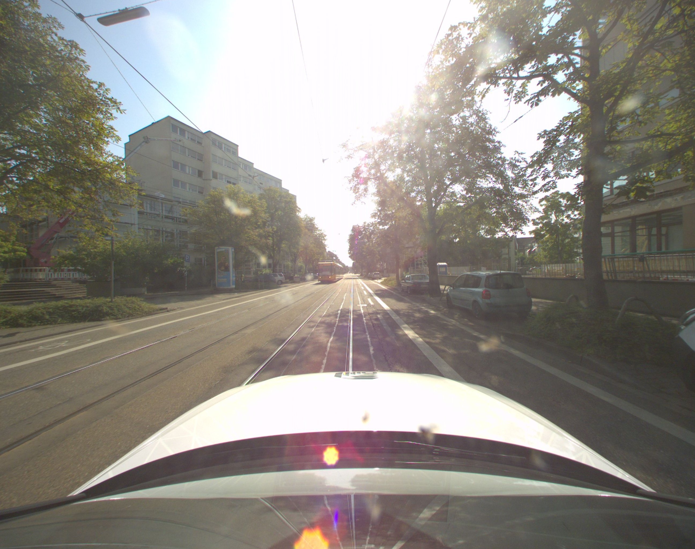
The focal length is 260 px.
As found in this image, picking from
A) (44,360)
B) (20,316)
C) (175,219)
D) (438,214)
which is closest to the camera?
(44,360)

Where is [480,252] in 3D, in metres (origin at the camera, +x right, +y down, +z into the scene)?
(25.53, -3.99, 51.94)

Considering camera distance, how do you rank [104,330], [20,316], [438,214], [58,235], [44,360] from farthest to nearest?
1. [58,235]
2. [438,214]
3. [20,316]
4. [104,330]
5. [44,360]

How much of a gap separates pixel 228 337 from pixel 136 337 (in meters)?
2.40

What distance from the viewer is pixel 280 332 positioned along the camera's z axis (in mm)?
6630

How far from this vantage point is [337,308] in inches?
420

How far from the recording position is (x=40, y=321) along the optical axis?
837cm

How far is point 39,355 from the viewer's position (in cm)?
519

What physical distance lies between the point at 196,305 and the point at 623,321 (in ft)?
51.7

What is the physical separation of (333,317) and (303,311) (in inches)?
72.7

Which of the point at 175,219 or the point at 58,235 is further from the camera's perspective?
the point at 175,219

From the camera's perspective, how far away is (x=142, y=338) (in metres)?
6.21

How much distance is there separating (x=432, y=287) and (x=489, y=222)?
531 centimetres

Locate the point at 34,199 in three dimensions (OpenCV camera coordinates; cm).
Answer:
(-1271, -290, 1040)

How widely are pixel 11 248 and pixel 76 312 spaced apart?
18.8 m

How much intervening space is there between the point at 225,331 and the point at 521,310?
30.1 feet

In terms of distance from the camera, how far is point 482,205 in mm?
12654

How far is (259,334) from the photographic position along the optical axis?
6.41 meters

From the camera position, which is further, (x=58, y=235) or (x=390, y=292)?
(x=58, y=235)

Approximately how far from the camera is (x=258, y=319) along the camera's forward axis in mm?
8730

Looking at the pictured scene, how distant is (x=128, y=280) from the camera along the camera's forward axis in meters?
19.8

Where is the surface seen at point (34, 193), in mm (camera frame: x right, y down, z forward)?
(-11946, -2942, 9786)
